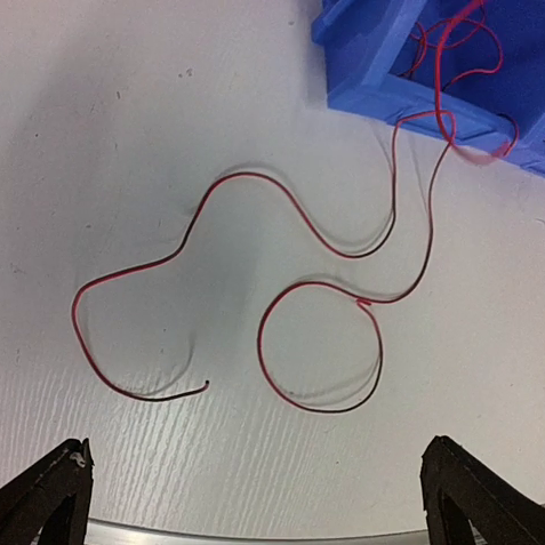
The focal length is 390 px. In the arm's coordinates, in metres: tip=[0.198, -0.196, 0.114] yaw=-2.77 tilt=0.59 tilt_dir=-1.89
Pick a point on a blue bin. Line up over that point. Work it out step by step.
Blue bin: pixel (531, 73)
Spot straight below the gripper: (171, 368)
Gap right in the picture ≈ 0.217 m
Gap up in the picture ≈ 0.188 m
Picture right, in the arm's axes = (cos(yaw), sin(yaw)) = (cos(-2.77), sin(-2.77)) = (-0.932, -0.363)
Picture up, in the arm's axes = (-sin(yaw), cos(yaw)) = (0.363, -0.932)
Move = gap right * picture right + gap up * picture up = 0.217 * (-0.932, -0.363) + 0.188 * (0.363, -0.932) = (-0.134, -0.254) m
Target = tip + move = (0.198, -0.196) + (-0.134, -0.254) = (0.064, -0.450) m
Length of the move = sqrt((-0.134)^2 + (-0.254)^2) = 0.287 m
Lined up to begin with (within 0.02 m)? 0.287 >= 0.02, so no
